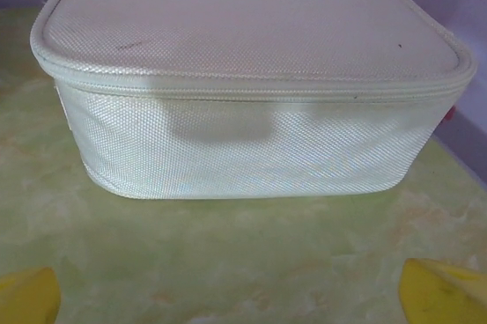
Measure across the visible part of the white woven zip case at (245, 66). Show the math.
Real size ≈ 20.7 cm
Opposite edges: (40, 66), (475, 66)
Size in pixels = 475 - 40 = 435 px
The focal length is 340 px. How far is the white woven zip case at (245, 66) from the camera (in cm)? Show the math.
Distance = focal length × real size / size in pixels = 340 × 20.7 / 435 = 16.2 cm
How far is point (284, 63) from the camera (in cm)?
15.3
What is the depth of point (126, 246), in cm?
18.8
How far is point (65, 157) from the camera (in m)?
0.229
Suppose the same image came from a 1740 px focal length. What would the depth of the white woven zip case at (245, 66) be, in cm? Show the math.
Distance = focal length × real size / size in pixels = 1740 × 20.7 / 435 = 82.8 cm
